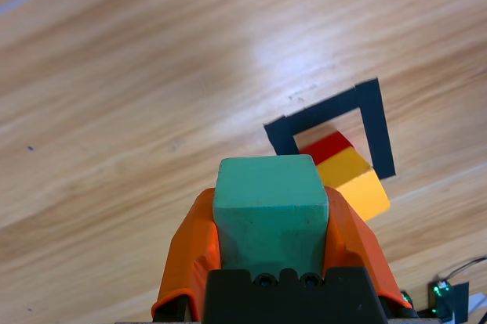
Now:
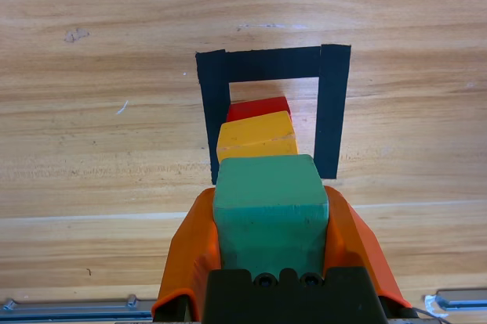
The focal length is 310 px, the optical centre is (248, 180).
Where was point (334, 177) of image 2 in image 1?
[394, 174]
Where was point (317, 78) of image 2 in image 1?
[358, 108]
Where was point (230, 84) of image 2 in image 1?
[294, 136]
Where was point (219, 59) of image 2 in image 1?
[281, 122]
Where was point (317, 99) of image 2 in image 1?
[363, 123]
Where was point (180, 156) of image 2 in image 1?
hidden
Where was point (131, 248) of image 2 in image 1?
hidden
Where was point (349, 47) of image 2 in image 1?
[376, 79]
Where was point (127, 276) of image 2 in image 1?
hidden
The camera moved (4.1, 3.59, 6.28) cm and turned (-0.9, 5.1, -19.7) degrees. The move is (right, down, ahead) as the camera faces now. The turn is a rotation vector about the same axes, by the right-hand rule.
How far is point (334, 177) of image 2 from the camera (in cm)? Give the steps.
In image 1: (394, 174)
Lens distortion: small
Corrected for the turn = (394, 174) rotated by (0.9, -5.1, 19.7) degrees = (357, 213)
Shift in y = 213 − 177 = 36 px
Pixels from centre = 213 − 180 = 33 px
Depth = (focal length × move down − pixels from centre × move ahead) / shift = (310 × 3.59 − 33 × 6.28) / 36 = (1112.9 − 207.24) / 36 = 905.66 / 36 = 25.2 cm
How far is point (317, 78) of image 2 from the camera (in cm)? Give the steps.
In image 1: (358, 108)
Lens distortion: small
Corrected for the turn = (358, 108) rotated by (0.9, -5.1, 19.7) degrees = (346, 141)
Shift in y = 141 − 78 = 63 px
Pixels from centre = 141 − 180 = -39 px
Depth = (focal length × move down − pixels from centre × move ahead) / shift = (310 × 3.59 − (-39) × 6.28) / 63 = (1112.9 − (-244.92)) / 63 = 1357.82 / 63 = 21.6 cm
